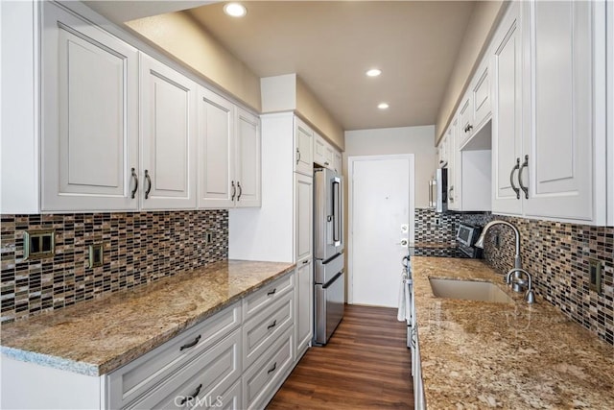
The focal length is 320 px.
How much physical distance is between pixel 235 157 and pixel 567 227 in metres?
2.00

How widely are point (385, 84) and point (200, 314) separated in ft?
8.00

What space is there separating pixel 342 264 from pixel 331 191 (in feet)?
3.61

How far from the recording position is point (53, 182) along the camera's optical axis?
45.9 inches

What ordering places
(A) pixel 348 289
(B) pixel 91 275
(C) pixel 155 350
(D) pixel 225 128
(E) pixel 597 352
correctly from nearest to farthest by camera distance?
(E) pixel 597 352, (C) pixel 155 350, (B) pixel 91 275, (D) pixel 225 128, (A) pixel 348 289

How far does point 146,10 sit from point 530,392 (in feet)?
6.09

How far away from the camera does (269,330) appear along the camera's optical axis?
2238mm

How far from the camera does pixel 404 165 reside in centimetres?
446

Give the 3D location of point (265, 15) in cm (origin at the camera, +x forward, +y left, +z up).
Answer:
(186, 24, 109)

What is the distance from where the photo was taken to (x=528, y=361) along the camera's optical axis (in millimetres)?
991

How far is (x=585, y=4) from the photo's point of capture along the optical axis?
71cm

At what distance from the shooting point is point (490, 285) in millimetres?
2066

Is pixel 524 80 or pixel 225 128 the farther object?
pixel 225 128

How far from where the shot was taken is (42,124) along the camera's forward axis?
1134 millimetres

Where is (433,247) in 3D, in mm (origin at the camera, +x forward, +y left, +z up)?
(3730, -1450, -485)

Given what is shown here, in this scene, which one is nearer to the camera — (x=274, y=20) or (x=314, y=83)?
(x=274, y=20)

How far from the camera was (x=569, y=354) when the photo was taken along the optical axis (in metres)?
1.03

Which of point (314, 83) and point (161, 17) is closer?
point (161, 17)

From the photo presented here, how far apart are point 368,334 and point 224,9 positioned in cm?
325

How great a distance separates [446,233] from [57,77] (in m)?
4.18

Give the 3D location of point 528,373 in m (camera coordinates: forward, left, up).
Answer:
(0.92, -0.62, -0.48)

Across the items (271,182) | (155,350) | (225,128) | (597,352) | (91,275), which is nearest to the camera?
(597,352)

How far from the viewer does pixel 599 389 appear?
2.72 feet
